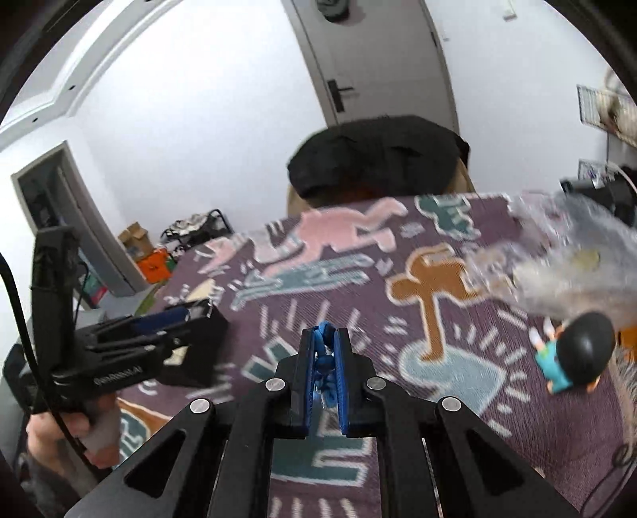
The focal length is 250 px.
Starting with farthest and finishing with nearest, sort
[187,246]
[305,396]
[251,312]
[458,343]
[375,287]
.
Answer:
[187,246]
[251,312]
[375,287]
[458,343]
[305,396]

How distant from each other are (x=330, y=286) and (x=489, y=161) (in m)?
1.284

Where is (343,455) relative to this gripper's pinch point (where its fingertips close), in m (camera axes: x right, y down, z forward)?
(0.018, 0.124, 0.045)

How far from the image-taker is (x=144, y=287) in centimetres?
233.9

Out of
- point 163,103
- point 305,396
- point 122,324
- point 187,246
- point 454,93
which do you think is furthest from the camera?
point 187,246

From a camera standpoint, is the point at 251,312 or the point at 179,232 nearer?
the point at 251,312

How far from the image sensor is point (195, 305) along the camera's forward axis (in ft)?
1.083

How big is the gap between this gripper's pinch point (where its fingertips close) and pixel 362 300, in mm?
191

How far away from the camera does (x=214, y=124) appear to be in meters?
1.396

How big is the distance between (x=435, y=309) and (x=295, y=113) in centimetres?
156.4

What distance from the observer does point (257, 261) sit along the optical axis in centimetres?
47.1

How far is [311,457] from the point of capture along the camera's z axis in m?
0.180

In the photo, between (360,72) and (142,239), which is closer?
(360,72)

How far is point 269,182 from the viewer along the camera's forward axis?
5.540 ft

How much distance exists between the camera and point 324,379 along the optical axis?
11.9cm

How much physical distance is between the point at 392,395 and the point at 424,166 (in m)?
0.568

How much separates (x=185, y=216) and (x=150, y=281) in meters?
1.018

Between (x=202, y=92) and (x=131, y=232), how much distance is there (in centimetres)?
162.1

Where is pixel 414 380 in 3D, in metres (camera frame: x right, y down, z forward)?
(0.090, 0.104, 0.212)

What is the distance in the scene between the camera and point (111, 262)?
203.1 cm

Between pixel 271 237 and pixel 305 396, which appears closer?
pixel 305 396

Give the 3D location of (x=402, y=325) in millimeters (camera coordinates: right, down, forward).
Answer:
(92, 58, 266)

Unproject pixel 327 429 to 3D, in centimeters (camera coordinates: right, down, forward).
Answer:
(0.4, 14.6, 19.9)

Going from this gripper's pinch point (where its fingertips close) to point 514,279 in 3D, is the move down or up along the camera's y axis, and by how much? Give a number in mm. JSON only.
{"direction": "up", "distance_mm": 31}

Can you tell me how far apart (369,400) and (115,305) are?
3476 millimetres

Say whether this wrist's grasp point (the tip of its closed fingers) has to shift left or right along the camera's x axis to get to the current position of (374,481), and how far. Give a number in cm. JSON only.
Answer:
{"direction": "right", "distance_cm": 4.2}

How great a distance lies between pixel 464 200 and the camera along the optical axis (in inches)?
15.27
